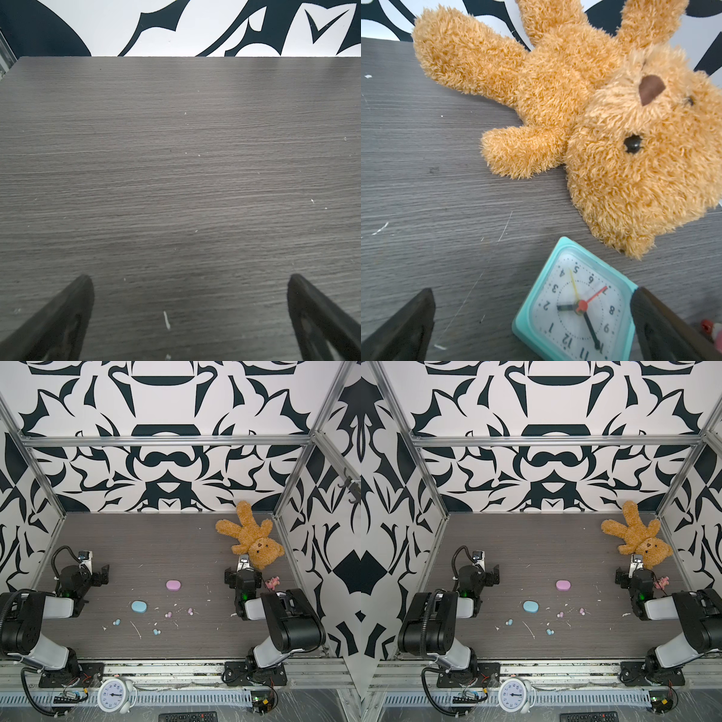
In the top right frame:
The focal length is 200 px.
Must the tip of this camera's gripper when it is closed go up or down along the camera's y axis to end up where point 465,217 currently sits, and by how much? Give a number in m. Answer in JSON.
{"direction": "up", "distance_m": 0.023}

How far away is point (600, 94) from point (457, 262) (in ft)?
0.49

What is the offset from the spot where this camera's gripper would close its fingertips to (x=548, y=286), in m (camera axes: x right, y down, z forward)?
(0.005, 0.007, 0.025)

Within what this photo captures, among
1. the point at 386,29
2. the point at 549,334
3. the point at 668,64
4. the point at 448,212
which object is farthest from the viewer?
the point at 386,29

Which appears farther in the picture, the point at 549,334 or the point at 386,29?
the point at 386,29

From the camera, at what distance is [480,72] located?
8.06 inches

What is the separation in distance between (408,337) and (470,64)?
0.21m

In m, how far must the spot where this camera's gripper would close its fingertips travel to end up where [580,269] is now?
0.04

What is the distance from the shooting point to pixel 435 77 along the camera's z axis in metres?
0.21

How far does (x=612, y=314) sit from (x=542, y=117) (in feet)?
0.50

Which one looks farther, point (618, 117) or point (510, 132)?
point (510, 132)

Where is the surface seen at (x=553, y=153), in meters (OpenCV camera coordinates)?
(0.010, -0.022, 0.182)

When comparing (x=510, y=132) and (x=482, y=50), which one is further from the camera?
(x=482, y=50)

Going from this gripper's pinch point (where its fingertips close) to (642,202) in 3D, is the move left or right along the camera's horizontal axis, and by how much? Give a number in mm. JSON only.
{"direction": "right", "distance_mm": 69}

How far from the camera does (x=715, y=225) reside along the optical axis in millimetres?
209

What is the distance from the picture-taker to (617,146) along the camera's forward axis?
0.14 m

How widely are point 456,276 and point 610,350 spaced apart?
0.10 meters

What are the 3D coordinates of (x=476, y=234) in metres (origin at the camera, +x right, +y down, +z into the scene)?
(-0.051, 0.039, 0.156)

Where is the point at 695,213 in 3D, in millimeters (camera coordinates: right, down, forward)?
(102, 21, 135)

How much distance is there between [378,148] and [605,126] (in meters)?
0.20

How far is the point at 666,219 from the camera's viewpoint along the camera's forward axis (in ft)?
0.45

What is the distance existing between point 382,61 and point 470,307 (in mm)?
336

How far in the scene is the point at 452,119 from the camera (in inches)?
9.06

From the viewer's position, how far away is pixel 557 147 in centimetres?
18.3

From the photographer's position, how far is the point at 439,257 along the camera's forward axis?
142 mm

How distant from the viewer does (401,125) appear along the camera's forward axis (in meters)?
0.21

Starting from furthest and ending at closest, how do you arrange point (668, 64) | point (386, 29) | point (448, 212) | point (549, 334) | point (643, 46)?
1. point (386, 29)
2. point (643, 46)
3. point (448, 212)
4. point (668, 64)
5. point (549, 334)
